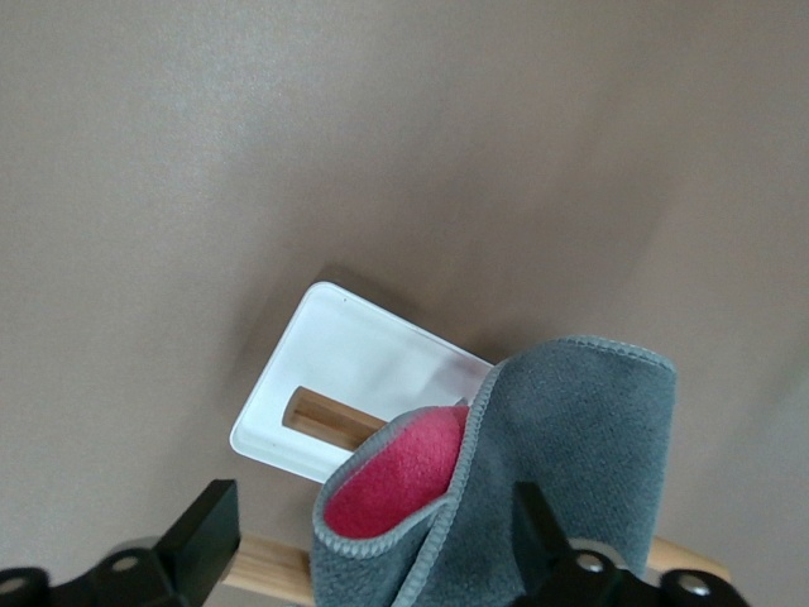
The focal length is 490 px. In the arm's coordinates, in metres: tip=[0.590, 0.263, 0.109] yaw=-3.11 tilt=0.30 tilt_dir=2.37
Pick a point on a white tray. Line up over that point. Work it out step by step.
White tray: at (344, 348)
Spot straight below the gripper: (377, 494)
Error right in the image: about -0.001 m
Error up in the image: about 0.010 m
Image right, in the arm's axes = (cos(yaw), sin(yaw)) = (cos(-3.11), sin(-3.11)) = (-1.000, -0.032)
Image up, in the arm's axes = (-sin(yaw), cos(yaw)) = (0.032, -1.000)
Move = error right * image right + error up * image up = -0.001 * (-1.000, -0.032) + 0.010 * (0.032, -1.000) = (0.001, -0.010) m
New position = tip + move = (0.590, 0.263) + (0.001, -0.010) = (0.591, 0.253) m
Distance to move = sqrt(0.001^2 + (-0.010)^2) = 0.010 m
Lined up before the move (within 0.02 m)? 0.010 < 0.02, so yes
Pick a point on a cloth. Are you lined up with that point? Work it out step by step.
Cloth: at (571, 416)
Spot straight below the gripper: (377, 494)
Error right in the image: about 0.071 m
Error up in the image: about 0.018 m
Image right, in the arm's axes = (cos(yaw), sin(yaw)) = (cos(-3.11), sin(-3.11)) = (-1.000, -0.032)
Image up, in the arm's axes = (-sin(yaw), cos(yaw)) = (0.032, -1.000)
Move = error right * image right + error up * image up = 0.071 * (-1.000, -0.032) + 0.018 * (0.032, -1.000) = (-0.070, -0.020) m
New position = tip + move = (0.590, 0.263) + (-0.070, -0.020) = (0.520, 0.243) m
Distance to move = sqrt((-0.070)^2 + (-0.020)^2) = 0.073 m
Lined up (within 0.02 m)? 0.073 >= 0.02, so no
